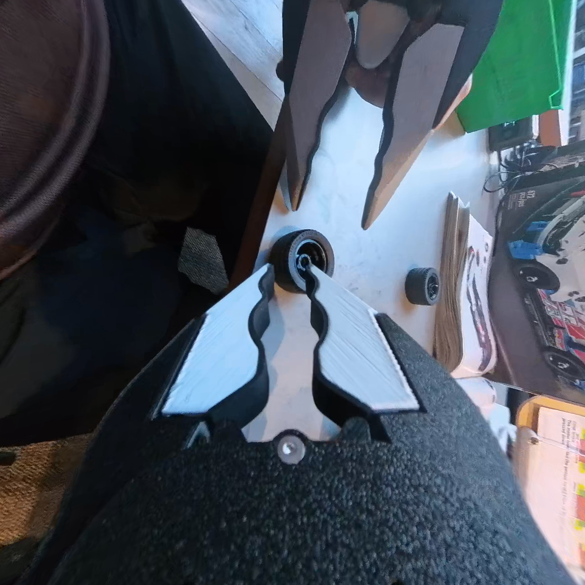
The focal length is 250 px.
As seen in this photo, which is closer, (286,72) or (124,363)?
(286,72)

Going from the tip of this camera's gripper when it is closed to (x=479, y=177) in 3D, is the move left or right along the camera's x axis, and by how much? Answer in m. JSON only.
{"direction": "right", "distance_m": 0.334}

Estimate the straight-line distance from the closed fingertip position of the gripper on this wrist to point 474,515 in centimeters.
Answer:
12.6

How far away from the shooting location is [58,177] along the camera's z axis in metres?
0.14

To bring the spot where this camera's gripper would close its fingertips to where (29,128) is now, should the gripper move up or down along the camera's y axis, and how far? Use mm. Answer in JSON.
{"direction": "up", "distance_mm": 63}

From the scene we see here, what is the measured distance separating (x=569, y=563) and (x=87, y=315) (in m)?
0.74

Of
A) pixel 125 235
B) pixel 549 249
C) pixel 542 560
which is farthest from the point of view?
pixel 549 249

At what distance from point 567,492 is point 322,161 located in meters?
0.63

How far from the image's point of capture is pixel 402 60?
12.3 cm

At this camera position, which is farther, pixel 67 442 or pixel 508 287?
pixel 67 442

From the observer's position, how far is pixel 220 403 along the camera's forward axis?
0.06m

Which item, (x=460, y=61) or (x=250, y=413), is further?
(x=460, y=61)

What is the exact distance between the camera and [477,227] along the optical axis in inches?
16.92

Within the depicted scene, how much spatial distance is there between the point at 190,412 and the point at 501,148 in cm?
64.4

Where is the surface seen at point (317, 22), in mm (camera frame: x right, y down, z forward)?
(13, -133, 121)

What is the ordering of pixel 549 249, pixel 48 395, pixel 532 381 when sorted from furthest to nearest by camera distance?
pixel 549 249
pixel 532 381
pixel 48 395

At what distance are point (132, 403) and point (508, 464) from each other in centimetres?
9.0

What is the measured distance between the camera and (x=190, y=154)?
0.825ft

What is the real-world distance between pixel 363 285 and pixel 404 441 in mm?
189

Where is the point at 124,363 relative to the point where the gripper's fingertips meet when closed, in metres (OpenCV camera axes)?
(-0.131, 0.069, 0.039)

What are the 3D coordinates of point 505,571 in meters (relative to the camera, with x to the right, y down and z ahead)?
(0.032, 0.043, 0.037)

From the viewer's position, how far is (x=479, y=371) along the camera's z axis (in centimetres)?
38.3

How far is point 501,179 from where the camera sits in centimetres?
51.0

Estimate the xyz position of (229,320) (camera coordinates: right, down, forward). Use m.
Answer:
(-0.024, 0.010, 0.093)

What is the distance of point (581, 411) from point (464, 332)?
307mm

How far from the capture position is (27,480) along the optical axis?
576 millimetres

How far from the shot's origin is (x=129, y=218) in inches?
8.65
